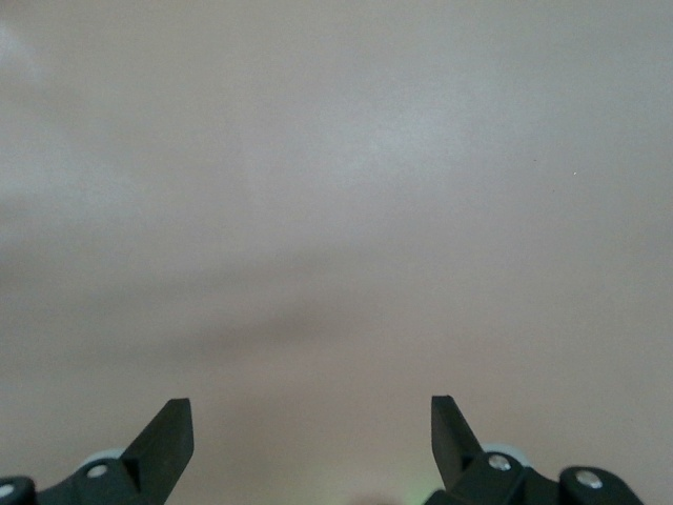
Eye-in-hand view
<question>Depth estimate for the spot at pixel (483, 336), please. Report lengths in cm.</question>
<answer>Its depth is about 66.4 centimetres.</answer>
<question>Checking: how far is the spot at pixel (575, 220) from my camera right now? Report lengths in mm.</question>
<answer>The camera is 632 millimetres from the spot at pixel (575, 220).</answer>
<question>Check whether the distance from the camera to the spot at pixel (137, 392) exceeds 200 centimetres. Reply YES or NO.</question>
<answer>NO</answer>
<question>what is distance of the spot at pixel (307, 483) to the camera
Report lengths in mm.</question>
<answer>It's 711 millimetres away.</answer>
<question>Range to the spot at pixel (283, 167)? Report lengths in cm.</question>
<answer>The spot at pixel (283, 167) sits about 62.1 centimetres away.</answer>
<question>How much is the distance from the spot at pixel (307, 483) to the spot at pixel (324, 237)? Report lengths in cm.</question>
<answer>Just about 43.7 centimetres.</answer>
